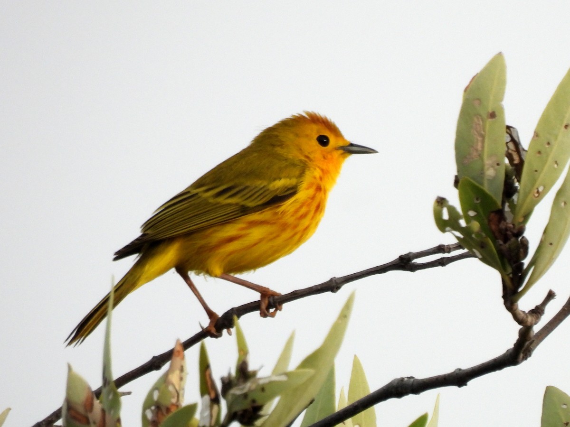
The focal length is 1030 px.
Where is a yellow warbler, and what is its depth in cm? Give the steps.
Position in the image: (238, 212)
Edges: (67, 338), (343, 137)
Size in the image = sqrt((343 - 67)^2 + (338 - 137)^2) = 341 px
Physical size: about 11.2 cm
Distance = focal length * physical size / size in the image = 1030 * 11.2 / 341 = 33.8 cm
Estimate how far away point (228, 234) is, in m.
0.329
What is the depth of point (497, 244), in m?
0.190
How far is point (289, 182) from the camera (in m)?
0.350
